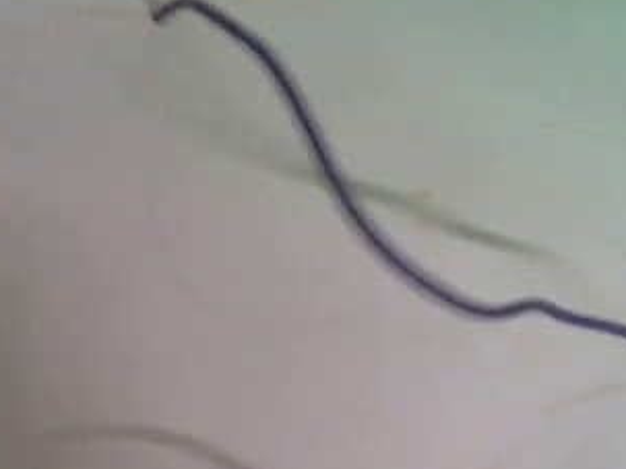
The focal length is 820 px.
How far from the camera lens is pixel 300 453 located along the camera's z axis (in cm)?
12.5

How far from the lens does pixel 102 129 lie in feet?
0.384

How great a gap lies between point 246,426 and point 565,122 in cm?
7.9

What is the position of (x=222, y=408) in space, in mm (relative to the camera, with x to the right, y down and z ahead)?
(-14, 26, 120)

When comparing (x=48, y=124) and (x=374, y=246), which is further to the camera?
(x=374, y=246)

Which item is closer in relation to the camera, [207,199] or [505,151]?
[207,199]

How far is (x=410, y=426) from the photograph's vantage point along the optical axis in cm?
13.4

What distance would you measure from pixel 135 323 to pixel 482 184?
0.065m

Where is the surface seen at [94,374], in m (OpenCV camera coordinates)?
(-0.031, 0.020, 0.112)

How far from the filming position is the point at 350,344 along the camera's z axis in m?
0.131

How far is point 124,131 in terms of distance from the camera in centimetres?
11.9

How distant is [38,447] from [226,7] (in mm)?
72

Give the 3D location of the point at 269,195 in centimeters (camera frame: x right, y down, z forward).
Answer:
(-0.7, -0.6, 12.8)

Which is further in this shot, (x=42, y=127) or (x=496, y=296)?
(x=496, y=296)

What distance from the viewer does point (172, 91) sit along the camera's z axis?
123 millimetres

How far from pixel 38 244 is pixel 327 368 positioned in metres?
0.049

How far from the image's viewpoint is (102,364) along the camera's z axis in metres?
0.113

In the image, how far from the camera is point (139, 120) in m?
0.120

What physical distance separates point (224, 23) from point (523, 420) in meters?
0.083

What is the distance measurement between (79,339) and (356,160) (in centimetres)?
5.3

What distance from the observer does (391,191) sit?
0.138m
